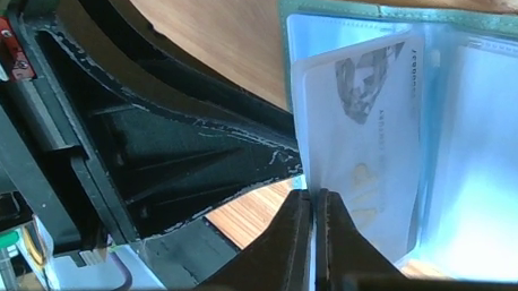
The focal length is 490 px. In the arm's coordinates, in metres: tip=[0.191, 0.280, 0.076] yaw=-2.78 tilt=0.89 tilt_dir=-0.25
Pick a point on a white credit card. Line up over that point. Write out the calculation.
White credit card: pixel (354, 84)
Spot straight below the gripper: (406, 145)
Offset right in the image ≈ 0.008 m (measured parallel to the ground, though from here the point appears left of the landing spot)
Offset up in the image ≈ 0.035 m
Image right, in the arm's axes = (cos(yaw), sin(yaw)) = (cos(-2.78), sin(-2.78)) = (-0.935, -0.354)
Image up, in the arm's axes = (-sin(yaw), cos(yaw)) = (0.354, -0.935)
Move = offset right × image right + offset up × image up = 0.008 × (-0.935, -0.354) + 0.035 × (0.354, -0.935) = (0.005, -0.036) m
Target = tip + move = (0.191, 0.280) + (0.005, -0.036) = (0.196, 0.244) m
Length of the move = √(0.005² + (-0.036)²) = 0.036 m
Lined up already (within 0.02 m)? 0.036 ≥ 0.02, so no
